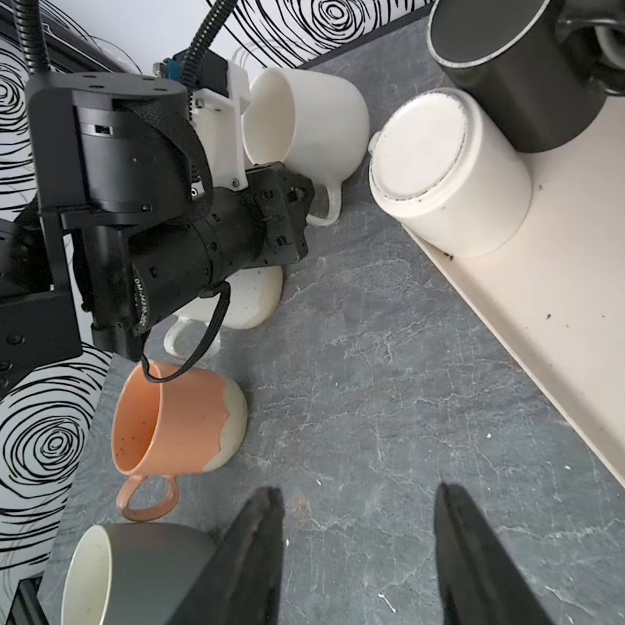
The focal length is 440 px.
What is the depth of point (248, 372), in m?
0.453
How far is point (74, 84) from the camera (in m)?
0.191
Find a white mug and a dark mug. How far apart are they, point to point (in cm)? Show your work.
White mug: at (452, 181), depth ≈ 24.8 cm
Dark mug: at (512, 44), depth ≈ 22.7 cm
Gap in the image plane ≈ 6.9 cm
Depth gap = 24.8 - 22.7 = 2.1 cm
Total distance = √(gap in the image plane² + depth gap²) = √(6.9² + 2.1²) = 7.2 cm
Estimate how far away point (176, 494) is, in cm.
40.4
